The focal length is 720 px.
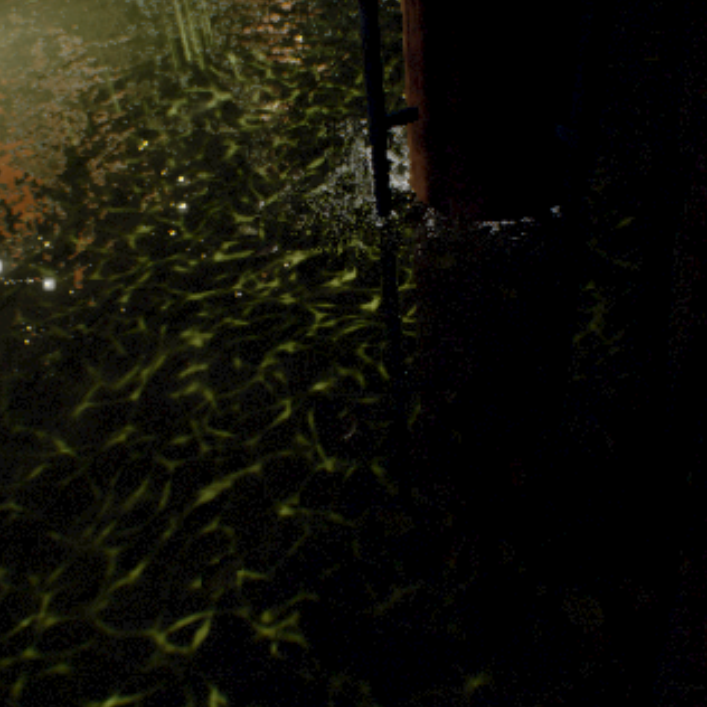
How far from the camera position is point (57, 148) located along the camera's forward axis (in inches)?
468

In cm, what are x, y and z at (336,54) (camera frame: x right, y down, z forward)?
(-45, -725, 1654)

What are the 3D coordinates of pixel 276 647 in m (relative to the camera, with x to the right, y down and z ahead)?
(-0.71, 2.56, 6.68)

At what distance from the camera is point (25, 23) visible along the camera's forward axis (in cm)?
1069

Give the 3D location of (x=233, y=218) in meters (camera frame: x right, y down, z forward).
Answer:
(-2.07, -2.36, 11.96)

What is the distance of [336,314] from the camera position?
388 inches

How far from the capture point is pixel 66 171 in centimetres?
1193

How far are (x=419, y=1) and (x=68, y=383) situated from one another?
24.3ft

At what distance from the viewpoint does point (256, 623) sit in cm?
693

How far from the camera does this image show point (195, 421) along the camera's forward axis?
349 inches

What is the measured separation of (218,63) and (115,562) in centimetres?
1156

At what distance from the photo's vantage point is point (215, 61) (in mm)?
15312

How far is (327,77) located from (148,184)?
5719mm

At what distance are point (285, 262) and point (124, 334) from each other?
2660 millimetres

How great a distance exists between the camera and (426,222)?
436 cm

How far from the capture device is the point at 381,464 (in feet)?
26.0
